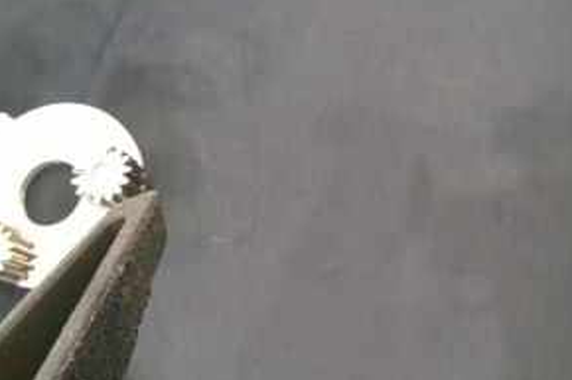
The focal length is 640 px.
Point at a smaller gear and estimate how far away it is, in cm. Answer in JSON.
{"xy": [109, 182], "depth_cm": 42.9}
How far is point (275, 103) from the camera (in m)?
0.457
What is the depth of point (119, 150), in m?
0.435
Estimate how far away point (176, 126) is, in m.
0.463
